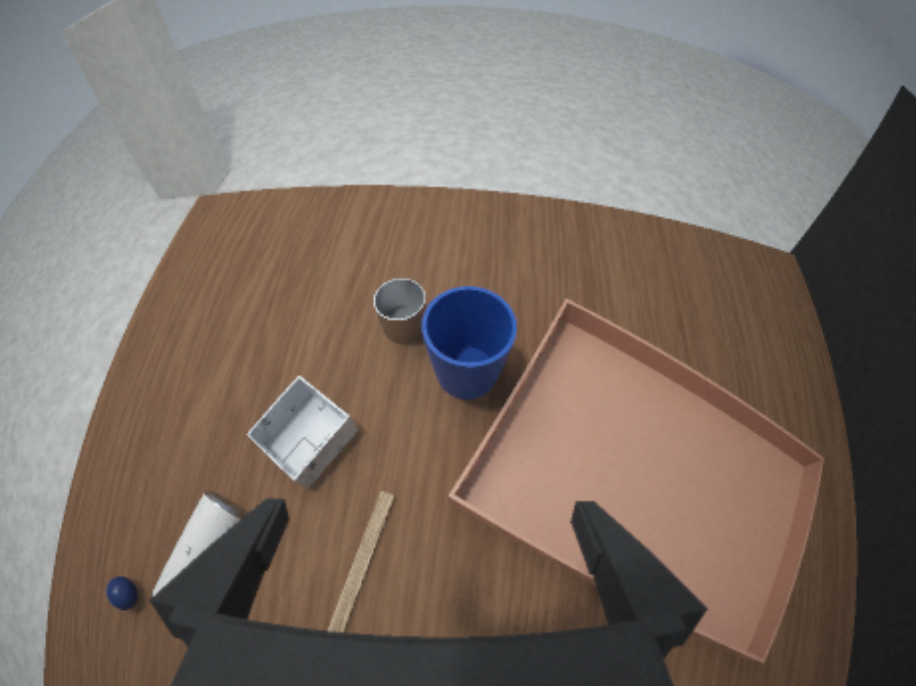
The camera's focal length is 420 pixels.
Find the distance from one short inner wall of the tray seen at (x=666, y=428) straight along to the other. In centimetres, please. 37.8
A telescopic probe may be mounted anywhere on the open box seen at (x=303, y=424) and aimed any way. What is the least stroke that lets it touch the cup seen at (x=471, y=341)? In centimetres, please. 9.3
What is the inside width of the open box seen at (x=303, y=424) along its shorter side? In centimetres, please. 6.9
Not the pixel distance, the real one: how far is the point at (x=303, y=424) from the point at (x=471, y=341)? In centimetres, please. 20.4
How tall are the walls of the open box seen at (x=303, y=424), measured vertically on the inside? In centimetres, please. 3.9
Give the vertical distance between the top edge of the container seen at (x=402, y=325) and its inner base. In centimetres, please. 4.8
